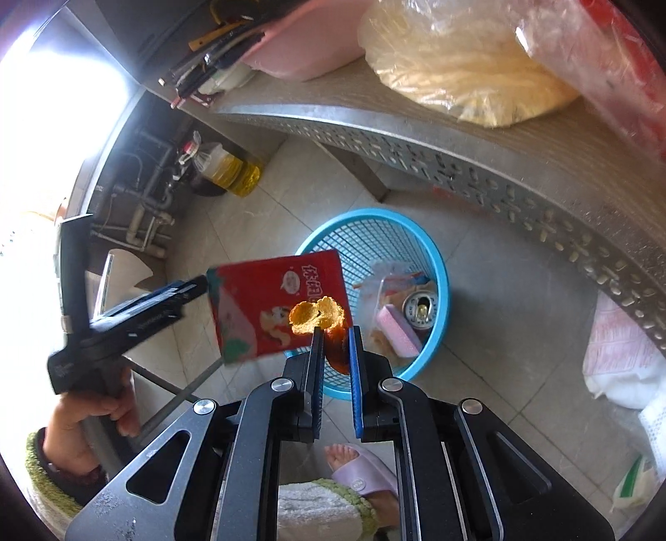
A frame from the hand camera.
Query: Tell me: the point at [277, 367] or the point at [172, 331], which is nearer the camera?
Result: point at [277, 367]
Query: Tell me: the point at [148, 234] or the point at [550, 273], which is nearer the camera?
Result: point at [550, 273]
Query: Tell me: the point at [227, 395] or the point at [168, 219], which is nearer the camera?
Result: point at [227, 395]
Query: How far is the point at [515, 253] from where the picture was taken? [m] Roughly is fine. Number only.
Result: 0.38
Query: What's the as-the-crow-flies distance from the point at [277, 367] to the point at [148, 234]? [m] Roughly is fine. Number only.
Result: 1.44
